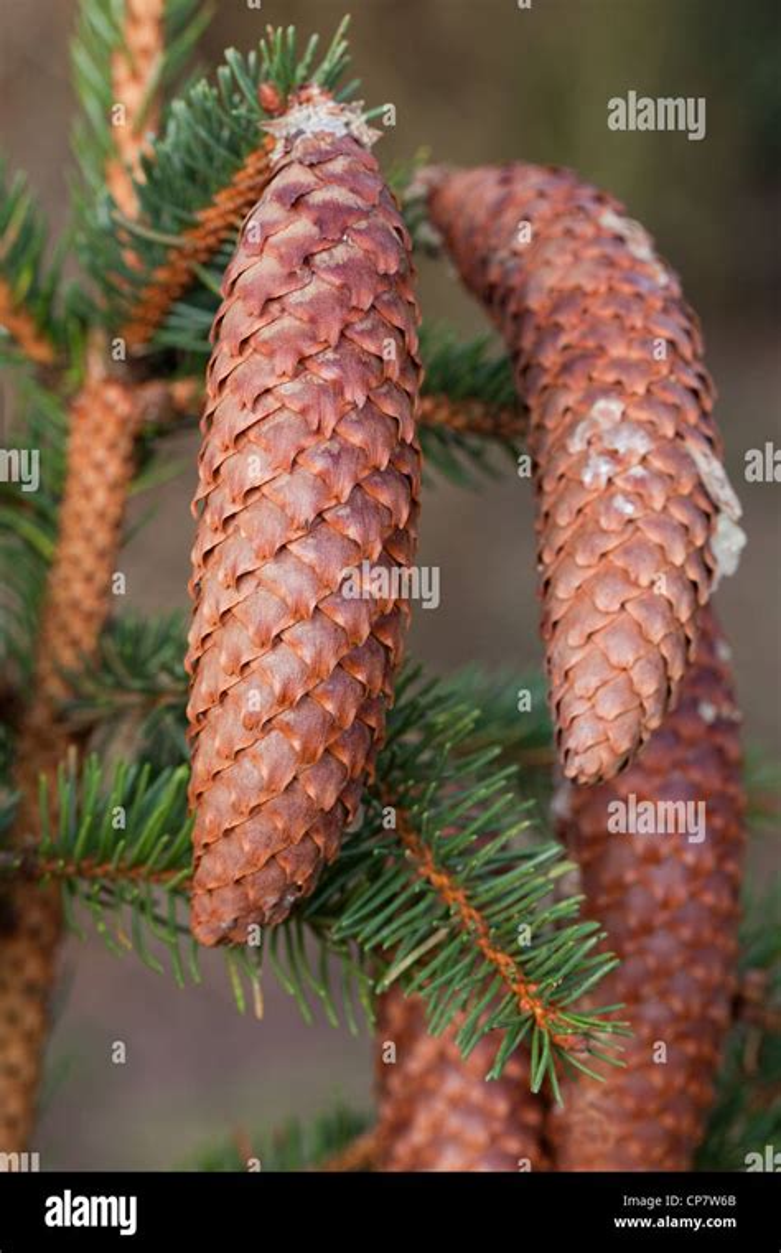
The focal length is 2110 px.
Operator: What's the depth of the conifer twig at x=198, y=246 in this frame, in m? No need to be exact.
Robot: I'd say 0.36 meters.
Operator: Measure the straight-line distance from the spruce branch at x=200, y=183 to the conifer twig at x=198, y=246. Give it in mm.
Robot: Around 12 millimeters, point to point.
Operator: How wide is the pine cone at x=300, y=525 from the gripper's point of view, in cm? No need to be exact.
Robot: Best guess: 3 centimeters.
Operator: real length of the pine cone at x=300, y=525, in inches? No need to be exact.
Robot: Somewhere around 5 inches.
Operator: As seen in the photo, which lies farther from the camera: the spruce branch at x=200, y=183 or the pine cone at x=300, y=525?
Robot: That's the spruce branch.
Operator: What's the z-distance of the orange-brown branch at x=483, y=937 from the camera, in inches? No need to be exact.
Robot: 13 inches, roughly.
